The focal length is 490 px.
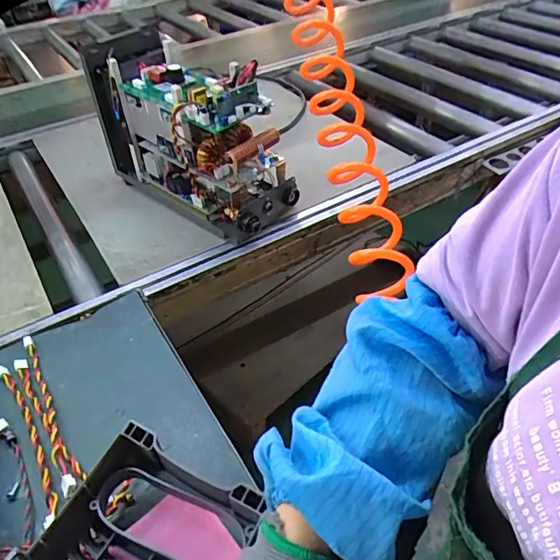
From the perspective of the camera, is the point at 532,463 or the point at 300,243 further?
the point at 300,243

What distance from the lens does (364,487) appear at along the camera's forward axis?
246 millimetres

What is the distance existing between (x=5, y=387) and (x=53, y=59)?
112.7 centimetres

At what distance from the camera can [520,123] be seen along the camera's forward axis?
3.344ft

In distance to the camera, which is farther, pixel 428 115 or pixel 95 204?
pixel 428 115

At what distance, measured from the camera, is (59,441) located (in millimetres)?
506

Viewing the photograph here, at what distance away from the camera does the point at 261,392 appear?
1260mm

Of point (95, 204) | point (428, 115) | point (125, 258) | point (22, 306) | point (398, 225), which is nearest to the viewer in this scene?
point (398, 225)

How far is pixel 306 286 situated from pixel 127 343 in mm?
924

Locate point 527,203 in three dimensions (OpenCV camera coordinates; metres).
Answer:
(0.132, -0.041, 0.260)

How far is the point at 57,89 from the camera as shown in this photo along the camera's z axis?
1076mm

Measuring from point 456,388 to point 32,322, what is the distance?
0.569 metres

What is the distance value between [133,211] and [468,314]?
0.654 meters

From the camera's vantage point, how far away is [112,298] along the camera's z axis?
66.9cm

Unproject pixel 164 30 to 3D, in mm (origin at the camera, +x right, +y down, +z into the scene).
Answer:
(-357, -772, 1508)

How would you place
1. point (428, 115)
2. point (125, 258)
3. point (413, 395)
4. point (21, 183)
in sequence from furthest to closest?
point (428, 115) > point (21, 183) > point (125, 258) > point (413, 395)

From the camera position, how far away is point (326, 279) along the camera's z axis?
5.049 ft

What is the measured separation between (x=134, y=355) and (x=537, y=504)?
0.483m

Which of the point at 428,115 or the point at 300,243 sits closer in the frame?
the point at 300,243

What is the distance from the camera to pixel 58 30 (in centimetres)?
132.7

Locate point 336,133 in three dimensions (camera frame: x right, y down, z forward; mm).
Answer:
(58, -152, 504)

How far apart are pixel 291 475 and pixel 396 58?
4.768 feet

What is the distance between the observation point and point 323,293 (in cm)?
153.5
